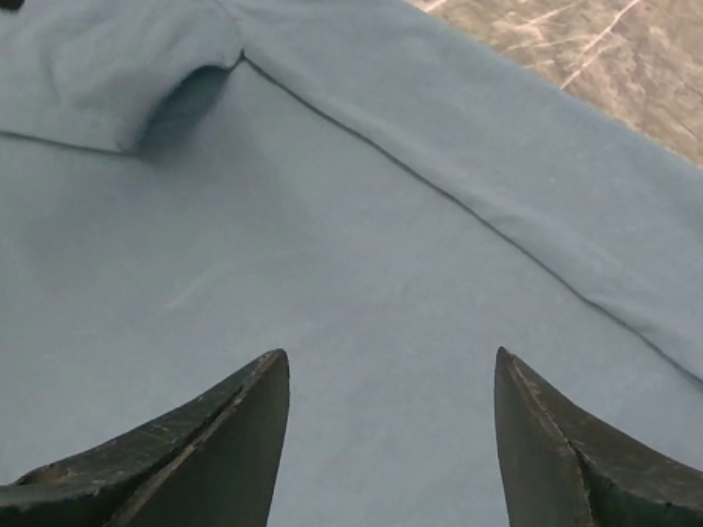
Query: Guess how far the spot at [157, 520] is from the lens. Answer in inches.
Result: around 3 inches
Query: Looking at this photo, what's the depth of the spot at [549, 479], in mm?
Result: around 84 millimetres
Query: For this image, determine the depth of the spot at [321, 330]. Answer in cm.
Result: around 38 centimetres
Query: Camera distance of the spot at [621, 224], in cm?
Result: around 37 centimetres
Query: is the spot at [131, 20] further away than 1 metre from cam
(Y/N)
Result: N
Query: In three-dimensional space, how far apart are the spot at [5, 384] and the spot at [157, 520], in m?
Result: around 0.37 metres
